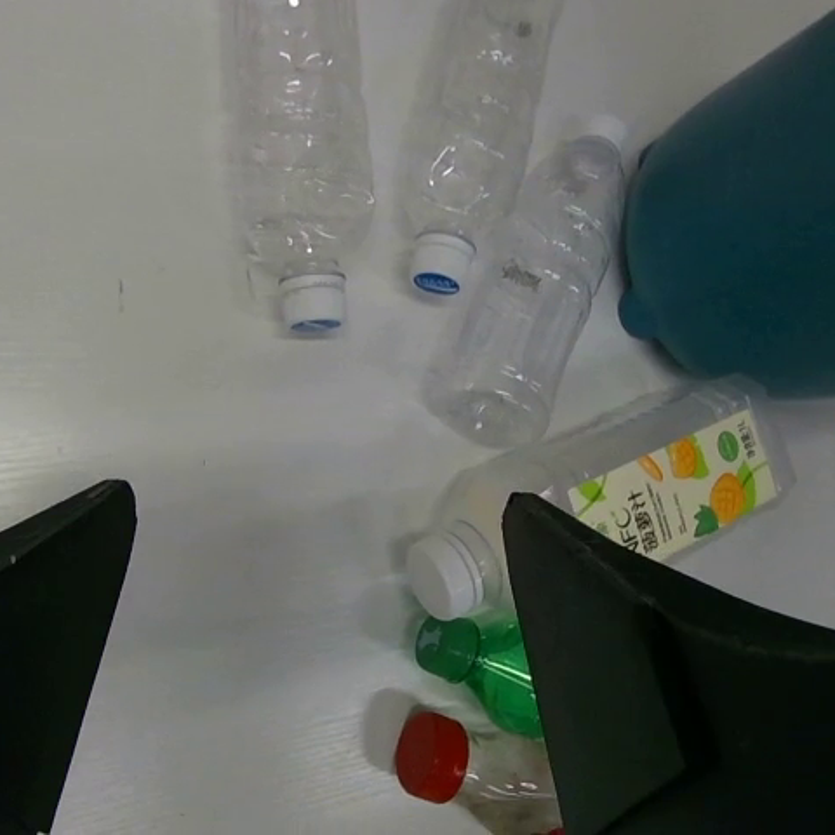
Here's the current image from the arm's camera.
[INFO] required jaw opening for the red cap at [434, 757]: 3.5 cm.
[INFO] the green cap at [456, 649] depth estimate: 33.0 cm.
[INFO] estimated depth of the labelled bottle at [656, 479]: 34.1 cm.
